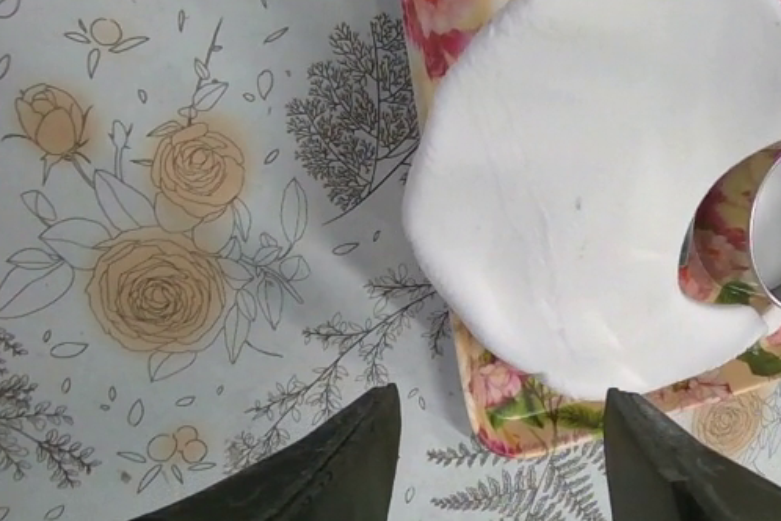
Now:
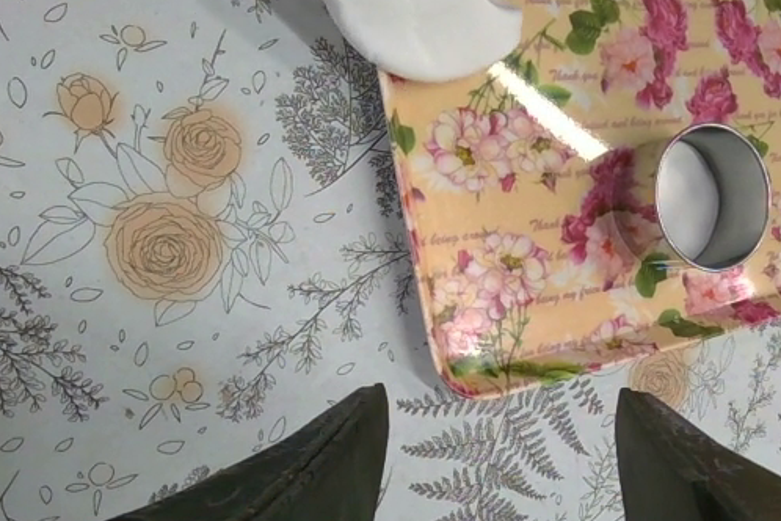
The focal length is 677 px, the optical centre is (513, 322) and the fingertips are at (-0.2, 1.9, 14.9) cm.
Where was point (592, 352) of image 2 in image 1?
[654, 395]
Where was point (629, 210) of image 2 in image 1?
[712, 230]
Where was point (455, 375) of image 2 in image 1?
[494, 428]
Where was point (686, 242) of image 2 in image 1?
[774, 264]
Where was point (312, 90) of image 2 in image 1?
[332, 92]
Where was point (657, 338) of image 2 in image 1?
[731, 376]
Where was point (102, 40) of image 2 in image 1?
[68, 39]
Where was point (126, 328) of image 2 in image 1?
[117, 385]
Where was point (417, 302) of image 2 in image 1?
[453, 342]
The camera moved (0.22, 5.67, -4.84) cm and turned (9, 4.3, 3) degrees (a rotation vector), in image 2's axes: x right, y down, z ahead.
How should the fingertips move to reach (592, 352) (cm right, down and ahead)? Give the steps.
Same point in image 1: (654, 395)
Lens distortion: small
Without the rotation = (654, 395) rotated by (-9, -4.3, -3) degrees = (611, 497)
Shift in y = 497 − 352 = 145 px
Pixels from centre = 497 − 322 = 175 px
Depth = (focal length × move down − pixels from centre × move ahead) / shift = (677 × 5.67 − 175 × (-4.84)) / 145 = (3838.59 − (-847)) / 145 = 4685.59 / 145 = 32.3 cm
Right of the camera = (x − centre x) × depth / focal length = (592 − 513) × 32.3 / 677 = 3.8 cm
Down from the camera = (y − centre y) × depth / focal length = (352 − 322) × 32.3 / 677 = 1.4 cm
Offset = (right, down, depth) − fingertips = (3.8, 1.4, 32.3) − (-0.2, 1.9, 14.9) = (4.0, -0.5, 17.4) cm
Between the fingers? no
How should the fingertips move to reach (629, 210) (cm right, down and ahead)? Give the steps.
Same point in image 1: (712, 230)
Lens distortion: small
Without the rotation = (712, 230) rotated by (-9, -4.3, -3) degrees = (654, 329)
Shift in y = 329 − 210 = 119 px
Pixels from centre = 329 − 322 = 7 px
Depth = (focal length × move down − pixels from centre × move ahead) / shift = (677 × 5.67 − 7 × (-4.84)) / 119 = (3838.59 − (-33.88)) / 119 = 3872.47 / 119 = 32.5 cm
Right of the camera = (x − centre x) × depth / focal length = (629 − 513) × 32.5 / 677 = 5.6 cm
Down from the camera = (y − centre y) × depth / focal length = (210 − 322) × 32.5 / 677 = -5.4 cm
Offset = (right, down, depth) − fingertips = (5.6, -5.4, 32.5) − (-0.2, 1.9, 14.9) = (5.8, -7.3, 17.6) cm
Between the fingers? no
